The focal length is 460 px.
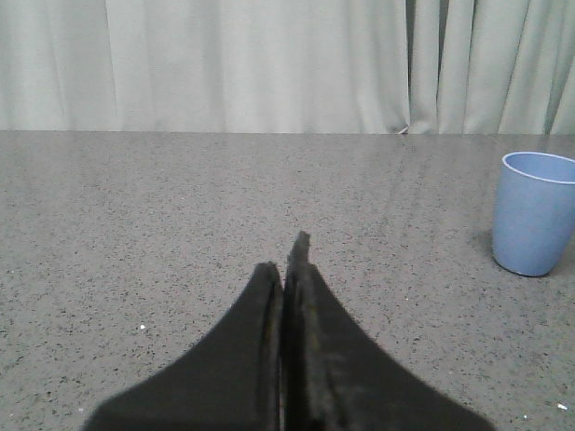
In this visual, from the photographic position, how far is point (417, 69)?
0.798 meters

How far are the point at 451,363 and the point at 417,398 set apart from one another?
311 mm

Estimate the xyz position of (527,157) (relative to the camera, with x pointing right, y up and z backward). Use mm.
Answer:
(237, 57, -450)

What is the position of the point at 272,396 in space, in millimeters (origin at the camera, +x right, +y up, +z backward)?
(-2, -28, -73)

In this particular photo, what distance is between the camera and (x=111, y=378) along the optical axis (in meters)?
0.326

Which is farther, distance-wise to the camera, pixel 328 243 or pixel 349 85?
pixel 349 85

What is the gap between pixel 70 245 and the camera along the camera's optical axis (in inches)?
18.78

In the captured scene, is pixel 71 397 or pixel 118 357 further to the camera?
pixel 118 357

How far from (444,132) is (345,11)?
29.6 centimetres

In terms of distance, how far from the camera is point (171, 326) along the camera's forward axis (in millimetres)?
373

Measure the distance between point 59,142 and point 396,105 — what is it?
1.918ft

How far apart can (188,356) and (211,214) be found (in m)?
0.477

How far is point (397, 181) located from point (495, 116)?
1.116 ft

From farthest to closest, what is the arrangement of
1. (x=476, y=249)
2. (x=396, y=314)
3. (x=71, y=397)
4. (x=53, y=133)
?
(x=53, y=133) → (x=476, y=249) → (x=396, y=314) → (x=71, y=397)

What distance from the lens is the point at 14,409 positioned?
301mm

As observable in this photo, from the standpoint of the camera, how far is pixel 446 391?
1.062 feet

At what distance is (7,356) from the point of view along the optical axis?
34.1cm

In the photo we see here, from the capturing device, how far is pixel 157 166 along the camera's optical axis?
0.674m

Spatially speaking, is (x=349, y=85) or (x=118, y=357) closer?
(x=118, y=357)

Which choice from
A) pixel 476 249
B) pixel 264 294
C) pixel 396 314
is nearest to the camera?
pixel 264 294

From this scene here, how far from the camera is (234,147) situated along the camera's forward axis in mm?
760

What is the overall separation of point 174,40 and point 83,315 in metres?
0.513

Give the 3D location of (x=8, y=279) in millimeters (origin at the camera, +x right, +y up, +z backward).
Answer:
(-253, -58, -423)
